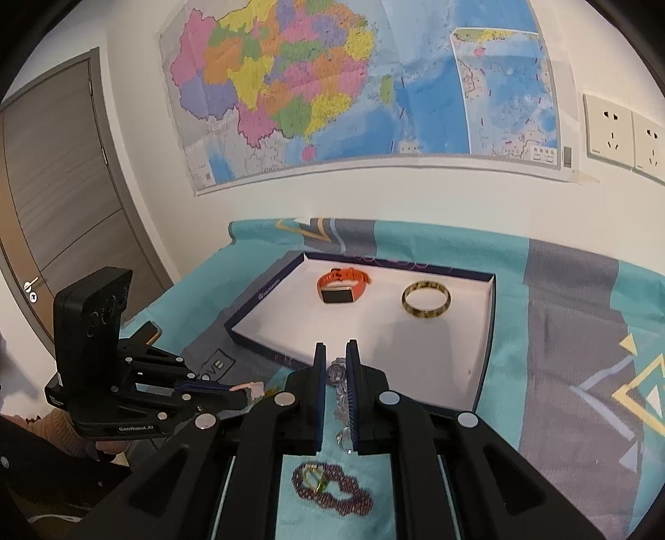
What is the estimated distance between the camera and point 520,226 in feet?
0.95

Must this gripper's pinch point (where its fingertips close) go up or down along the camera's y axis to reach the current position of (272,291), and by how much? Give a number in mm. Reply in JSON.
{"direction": "up", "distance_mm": 30}

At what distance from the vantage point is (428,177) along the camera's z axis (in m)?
0.34

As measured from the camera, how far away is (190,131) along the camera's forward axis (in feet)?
1.80

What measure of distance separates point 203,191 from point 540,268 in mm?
861

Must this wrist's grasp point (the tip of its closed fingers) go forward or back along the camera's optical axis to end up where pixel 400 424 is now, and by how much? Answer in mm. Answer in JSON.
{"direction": "back", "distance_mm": 63}

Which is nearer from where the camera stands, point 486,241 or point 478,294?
point 478,294

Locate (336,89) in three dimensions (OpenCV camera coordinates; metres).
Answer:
(0.005, -0.311, 0.312)

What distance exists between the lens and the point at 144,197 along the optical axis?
105.8 cm

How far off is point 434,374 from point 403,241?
0.24 metres

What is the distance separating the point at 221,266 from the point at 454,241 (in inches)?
18.55

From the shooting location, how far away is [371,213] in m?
0.43

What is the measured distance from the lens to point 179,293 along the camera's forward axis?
477 millimetres

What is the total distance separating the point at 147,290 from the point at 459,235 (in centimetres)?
156.6

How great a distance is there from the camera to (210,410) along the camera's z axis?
0.16 meters

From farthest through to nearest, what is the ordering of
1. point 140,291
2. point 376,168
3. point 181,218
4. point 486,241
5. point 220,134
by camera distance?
point 140,291 > point 181,218 > point 220,134 > point 376,168 > point 486,241

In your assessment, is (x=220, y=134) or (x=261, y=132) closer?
(x=261, y=132)

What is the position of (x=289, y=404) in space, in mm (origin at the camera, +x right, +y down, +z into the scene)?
(-14, 38, 75)

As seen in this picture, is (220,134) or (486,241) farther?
(220,134)

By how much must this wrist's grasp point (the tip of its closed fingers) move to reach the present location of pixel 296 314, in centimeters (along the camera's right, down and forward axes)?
(-5.2, 0.0, 21.1)

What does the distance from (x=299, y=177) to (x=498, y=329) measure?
0.43m

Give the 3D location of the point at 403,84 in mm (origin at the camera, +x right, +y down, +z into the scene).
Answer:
(97, -283, 261)

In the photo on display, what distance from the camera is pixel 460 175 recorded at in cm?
30.4

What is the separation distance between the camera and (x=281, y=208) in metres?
0.54

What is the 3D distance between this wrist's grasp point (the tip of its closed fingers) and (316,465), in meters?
0.12

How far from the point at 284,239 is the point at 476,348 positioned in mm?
452

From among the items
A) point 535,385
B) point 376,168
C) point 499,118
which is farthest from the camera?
point 376,168
